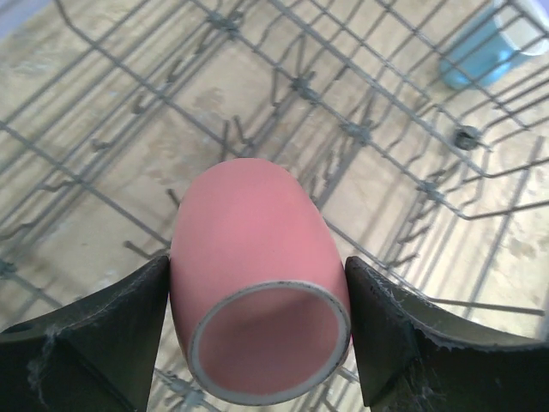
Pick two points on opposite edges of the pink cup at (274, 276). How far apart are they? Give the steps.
True size ~ 6.4 cm
Edge pixels: (171, 300), (341, 262)
Size in the image = sqrt((341 - 171)**2 + (300 - 262)**2) = 174 px
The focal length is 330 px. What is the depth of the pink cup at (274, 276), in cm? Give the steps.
Depth = focal length * true size / size in the image = 330 * 6.4 / 174 = 12.1 cm
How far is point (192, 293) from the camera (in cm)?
11.0
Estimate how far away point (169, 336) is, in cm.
31.3
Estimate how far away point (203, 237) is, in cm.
12.2
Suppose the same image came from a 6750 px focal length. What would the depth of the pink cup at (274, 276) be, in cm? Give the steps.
Depth = focal length * true size / size in the image = 6750 * 6.4 / 174 = 248.3 cm
